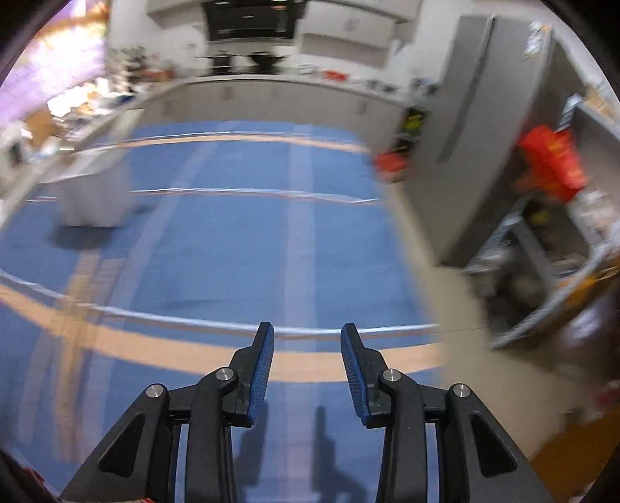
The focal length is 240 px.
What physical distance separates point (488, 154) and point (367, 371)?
139.0 cm

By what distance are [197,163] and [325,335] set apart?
35.7 centimetres

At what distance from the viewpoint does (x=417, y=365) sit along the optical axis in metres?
0.191

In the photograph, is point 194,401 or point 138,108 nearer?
point 194,401

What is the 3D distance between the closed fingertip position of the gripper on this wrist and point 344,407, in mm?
89

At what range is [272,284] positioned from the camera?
0.757ft

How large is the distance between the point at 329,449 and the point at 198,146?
520 millimetres

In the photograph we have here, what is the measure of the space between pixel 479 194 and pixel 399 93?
5.461 feet

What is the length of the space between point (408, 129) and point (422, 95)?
0.406m

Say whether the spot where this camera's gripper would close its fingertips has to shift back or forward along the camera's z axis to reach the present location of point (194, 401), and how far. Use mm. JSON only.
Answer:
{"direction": "back", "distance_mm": 69}

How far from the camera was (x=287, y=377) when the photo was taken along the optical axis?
0.177 metres

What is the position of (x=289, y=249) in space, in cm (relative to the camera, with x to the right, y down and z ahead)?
(-1.9, -2.0, 26.1)

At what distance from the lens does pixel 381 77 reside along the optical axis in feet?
5.971

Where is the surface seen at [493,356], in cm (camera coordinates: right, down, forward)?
(111.8, 53.3, 102.3)

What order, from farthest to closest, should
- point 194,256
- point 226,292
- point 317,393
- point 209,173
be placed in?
point 209,173 > point 194,256 > point 226,292 > point 317,393

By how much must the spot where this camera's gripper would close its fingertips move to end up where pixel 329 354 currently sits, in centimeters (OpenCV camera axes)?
(1.8, 3.8, 6.5)

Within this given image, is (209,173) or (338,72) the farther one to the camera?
(338,72)

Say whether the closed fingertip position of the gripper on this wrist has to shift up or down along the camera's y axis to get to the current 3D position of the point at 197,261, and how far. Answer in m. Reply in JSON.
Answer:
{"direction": "up", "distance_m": 0.043}

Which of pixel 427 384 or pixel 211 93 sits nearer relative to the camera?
pixel 427 384

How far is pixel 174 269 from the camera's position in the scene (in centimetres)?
22.4

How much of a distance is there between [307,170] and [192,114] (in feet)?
6.807

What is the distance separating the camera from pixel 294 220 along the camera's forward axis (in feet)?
0.956

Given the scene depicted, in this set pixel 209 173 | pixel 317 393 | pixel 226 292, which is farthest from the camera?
pixel 209 173

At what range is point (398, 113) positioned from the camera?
5.628 feet

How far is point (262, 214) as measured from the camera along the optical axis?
29.1 centimetres

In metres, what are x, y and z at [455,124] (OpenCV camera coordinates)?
(0.960, -0.923, 1.099)

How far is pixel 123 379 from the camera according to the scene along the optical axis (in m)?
0.145
